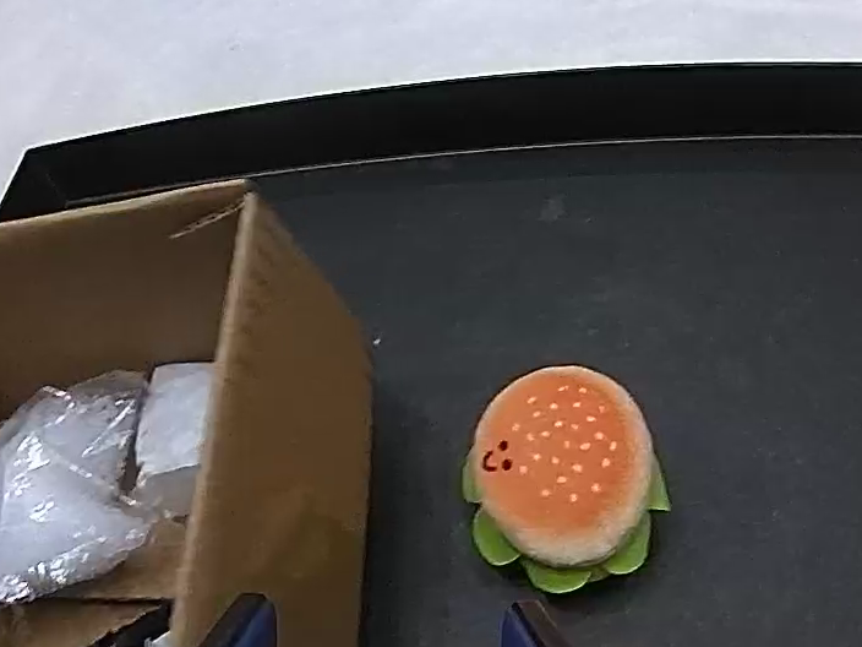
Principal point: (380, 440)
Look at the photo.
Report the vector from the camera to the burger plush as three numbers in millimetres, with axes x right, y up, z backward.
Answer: [45, -21, -232]
